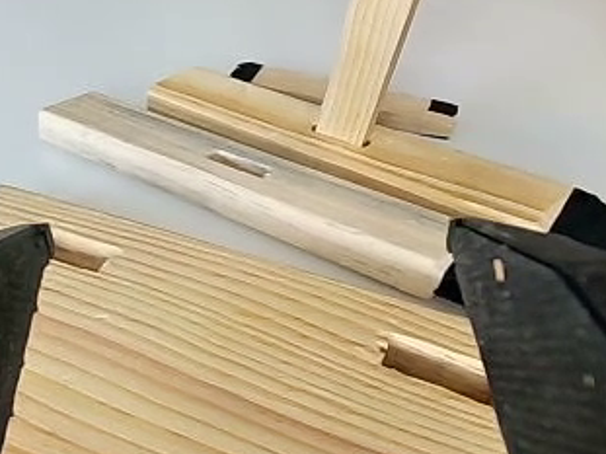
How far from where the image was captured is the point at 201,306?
0.661 ft

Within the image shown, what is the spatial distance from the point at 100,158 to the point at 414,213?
153 mm

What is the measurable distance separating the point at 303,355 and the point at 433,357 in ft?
0.14

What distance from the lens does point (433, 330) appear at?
0.20 metres

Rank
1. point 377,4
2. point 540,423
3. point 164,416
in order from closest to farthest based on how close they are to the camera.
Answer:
point 540,423 < point 164,416 < point 377,4

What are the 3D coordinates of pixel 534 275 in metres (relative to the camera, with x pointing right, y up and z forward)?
(0.028, -0.006, 0.077)

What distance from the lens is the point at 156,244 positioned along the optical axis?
0.22 metres

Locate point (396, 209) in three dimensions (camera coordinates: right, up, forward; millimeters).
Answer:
(40, 8, 263)

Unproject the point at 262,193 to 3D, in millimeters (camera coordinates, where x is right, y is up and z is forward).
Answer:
(-18, 15, 260)

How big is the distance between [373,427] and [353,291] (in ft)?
0.17

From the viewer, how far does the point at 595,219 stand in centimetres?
28.2

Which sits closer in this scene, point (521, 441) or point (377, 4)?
point (521, 441)

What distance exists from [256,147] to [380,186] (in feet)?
0.21

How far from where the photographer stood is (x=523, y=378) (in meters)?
0.08

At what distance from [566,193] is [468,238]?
21.3 centimetres

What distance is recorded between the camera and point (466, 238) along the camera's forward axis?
9.5cm

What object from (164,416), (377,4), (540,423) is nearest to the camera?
(540,423)

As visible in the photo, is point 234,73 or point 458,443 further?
point 234,73

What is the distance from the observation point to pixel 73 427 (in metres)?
0.16

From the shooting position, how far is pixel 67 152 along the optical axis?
0.30m

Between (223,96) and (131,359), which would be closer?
(131,359)

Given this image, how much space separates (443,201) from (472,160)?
0.03m

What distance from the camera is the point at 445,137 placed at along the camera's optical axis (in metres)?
0.34
